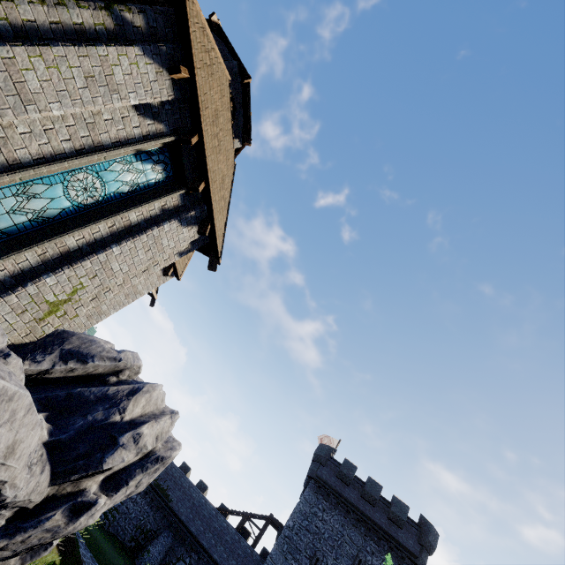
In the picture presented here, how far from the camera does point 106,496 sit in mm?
7258

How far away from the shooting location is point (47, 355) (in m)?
6.62

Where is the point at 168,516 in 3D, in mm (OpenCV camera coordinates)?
(-11104, 22679, 27438)

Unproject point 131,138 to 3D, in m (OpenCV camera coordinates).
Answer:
(-3.46, -3.30, 6.46)

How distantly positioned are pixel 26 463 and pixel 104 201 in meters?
5.46

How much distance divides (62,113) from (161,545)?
3393 cm

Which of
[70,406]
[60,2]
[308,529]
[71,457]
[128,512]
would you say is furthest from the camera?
[128,512]

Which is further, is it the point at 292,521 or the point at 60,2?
the point at 292,521

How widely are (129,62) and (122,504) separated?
121 feet

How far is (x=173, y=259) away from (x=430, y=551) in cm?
3149

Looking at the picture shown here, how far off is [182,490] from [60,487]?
28.0 metres

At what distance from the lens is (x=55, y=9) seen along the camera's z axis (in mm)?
4668

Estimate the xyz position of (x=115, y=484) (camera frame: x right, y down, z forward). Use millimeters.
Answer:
(-4400, 5305, 7430)

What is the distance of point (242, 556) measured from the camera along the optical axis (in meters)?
25.2

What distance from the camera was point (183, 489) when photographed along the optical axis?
28656 mm

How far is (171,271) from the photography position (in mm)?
12344

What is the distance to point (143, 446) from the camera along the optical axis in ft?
24.0

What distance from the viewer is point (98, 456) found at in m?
6.45

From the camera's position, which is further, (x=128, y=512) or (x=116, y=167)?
(x=128, y=512)

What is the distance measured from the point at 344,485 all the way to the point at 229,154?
29.7 m

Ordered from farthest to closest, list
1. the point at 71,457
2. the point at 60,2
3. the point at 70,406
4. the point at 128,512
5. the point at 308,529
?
the point at 128,512, the point at 308,529, the point at 70,406, the point at 71,457, the point at 60,2

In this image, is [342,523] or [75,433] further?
[342,523]

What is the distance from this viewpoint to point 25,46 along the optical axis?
4.45 metres
